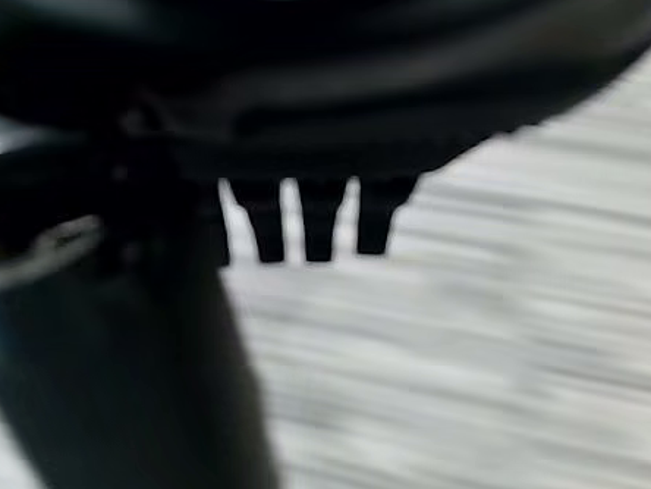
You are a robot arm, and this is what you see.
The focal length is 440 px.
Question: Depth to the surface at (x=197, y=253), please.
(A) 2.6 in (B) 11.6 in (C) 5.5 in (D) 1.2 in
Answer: A

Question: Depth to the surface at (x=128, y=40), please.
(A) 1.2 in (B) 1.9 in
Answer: B

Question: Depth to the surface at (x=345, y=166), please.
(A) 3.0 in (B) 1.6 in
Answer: A

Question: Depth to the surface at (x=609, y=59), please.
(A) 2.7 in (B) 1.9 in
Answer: A

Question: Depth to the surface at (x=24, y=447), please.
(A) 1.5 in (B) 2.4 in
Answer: B

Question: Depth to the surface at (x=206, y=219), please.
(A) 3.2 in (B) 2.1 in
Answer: A

